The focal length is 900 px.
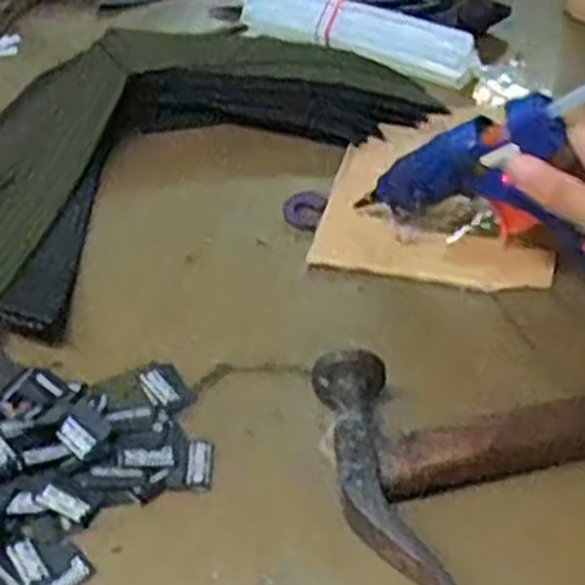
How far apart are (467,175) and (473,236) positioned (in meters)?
0.049

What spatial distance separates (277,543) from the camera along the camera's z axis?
1.195 feet

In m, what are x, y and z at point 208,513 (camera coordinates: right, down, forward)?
(-0.035, 0.091, 0.376)

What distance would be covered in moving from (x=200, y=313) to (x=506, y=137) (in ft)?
0.577

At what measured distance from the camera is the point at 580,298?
45.9 cm

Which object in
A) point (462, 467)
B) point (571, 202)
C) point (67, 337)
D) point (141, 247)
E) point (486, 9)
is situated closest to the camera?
point (462, 467)

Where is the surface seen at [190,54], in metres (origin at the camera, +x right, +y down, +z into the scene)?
(-0.066, -0.155, 0.585)

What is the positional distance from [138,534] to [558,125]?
0.265 metres

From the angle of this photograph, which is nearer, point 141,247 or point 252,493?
point 252,493

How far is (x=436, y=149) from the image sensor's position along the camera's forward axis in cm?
45.2

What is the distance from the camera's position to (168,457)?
391 mm

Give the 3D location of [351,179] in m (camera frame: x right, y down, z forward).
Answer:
(0.035, -0.066, 0.527)

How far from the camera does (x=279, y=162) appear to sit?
0.570 m

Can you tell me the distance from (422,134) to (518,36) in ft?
0.648

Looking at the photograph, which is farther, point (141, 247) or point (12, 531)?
point (141, 247)

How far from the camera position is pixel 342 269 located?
48.1 centimetres

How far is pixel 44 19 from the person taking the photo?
74.2 centimetres

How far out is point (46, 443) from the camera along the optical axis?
1.295ft

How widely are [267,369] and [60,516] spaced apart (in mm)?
116

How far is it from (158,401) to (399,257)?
0.151 metres

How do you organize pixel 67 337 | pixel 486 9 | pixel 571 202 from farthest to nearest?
pixel 486 9 → pixel 67 337 → pixel 571 202

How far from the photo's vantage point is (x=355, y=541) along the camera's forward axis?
1.183 feet

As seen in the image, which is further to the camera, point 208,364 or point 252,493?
point 208,364
